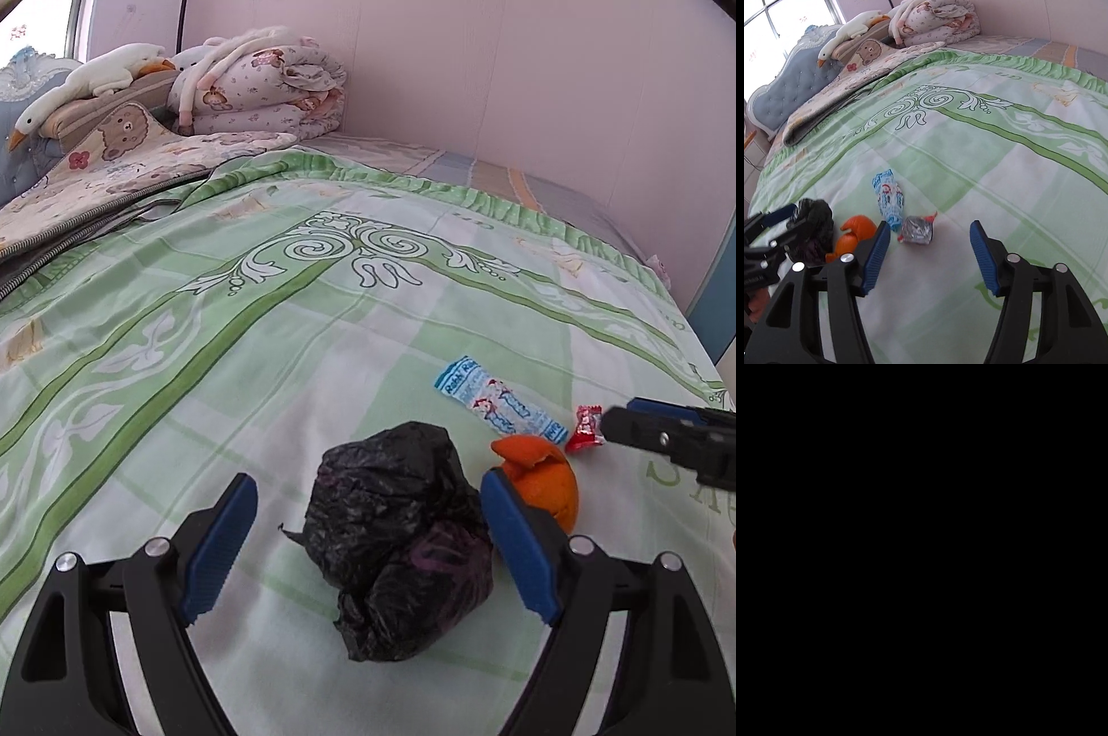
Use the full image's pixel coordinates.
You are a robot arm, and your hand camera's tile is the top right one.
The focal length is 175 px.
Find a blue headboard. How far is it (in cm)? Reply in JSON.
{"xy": [796, 89], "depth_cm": 116.3}
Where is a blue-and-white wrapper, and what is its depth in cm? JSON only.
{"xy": [889, 200], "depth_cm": 17.3}
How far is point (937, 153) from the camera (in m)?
0.22
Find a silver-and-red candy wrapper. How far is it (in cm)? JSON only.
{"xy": [916, 230], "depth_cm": 13.6}
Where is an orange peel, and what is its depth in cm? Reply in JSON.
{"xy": [855, 233], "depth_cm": 13.9}
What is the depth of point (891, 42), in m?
1.11
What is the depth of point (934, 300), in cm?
11.2
